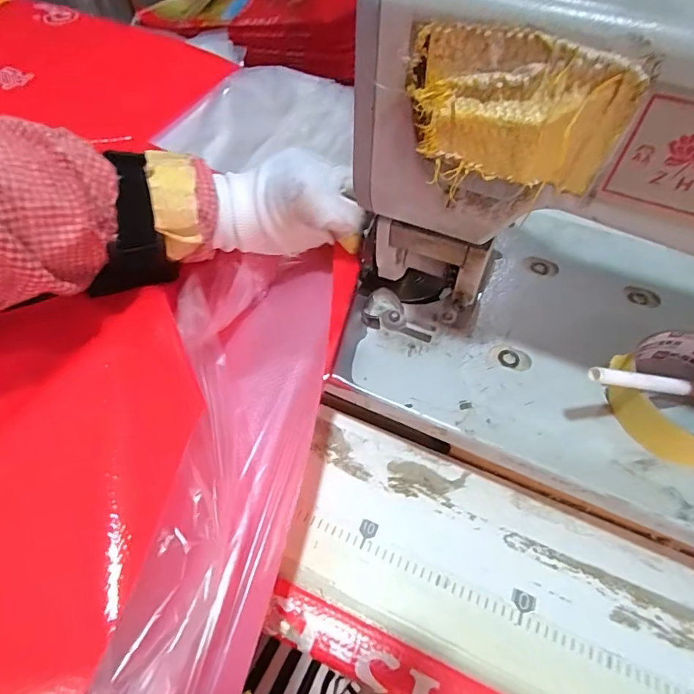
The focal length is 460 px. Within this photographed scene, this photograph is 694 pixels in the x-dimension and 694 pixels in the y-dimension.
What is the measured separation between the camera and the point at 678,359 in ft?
1.021

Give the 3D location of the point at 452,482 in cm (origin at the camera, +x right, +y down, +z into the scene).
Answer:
(7.2, 9.4, 31.7)

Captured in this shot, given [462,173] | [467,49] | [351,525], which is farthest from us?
[351,525]

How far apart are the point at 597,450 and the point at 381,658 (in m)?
0.174

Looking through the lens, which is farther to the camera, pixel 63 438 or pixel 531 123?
pixel 63 438

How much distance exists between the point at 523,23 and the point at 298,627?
0.311 metres

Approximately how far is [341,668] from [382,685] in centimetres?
2.4

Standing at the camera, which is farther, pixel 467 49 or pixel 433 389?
pixel 433 389

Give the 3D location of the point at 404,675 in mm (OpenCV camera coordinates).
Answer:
(31, 180, 252)

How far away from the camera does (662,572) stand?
0.944 feet

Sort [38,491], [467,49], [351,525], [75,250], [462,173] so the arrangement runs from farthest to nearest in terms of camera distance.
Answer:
[351,525], [75,250], [38,491], [462,173], [467,49]

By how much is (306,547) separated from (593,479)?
7.00 inches

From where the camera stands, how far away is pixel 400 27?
0.192m

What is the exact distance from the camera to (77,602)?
21.2cm

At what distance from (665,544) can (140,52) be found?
0.777 m

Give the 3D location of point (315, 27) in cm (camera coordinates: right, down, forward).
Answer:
(-9.3, -93.3, 134.4)

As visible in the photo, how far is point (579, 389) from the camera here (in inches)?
11.85

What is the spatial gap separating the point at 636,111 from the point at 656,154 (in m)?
0.020

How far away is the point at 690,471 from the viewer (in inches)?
10.63

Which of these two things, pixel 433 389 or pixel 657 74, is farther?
pixel 433 389

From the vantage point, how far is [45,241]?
0.812 feet

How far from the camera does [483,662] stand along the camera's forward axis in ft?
0.839

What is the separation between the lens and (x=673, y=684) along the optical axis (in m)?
0.254
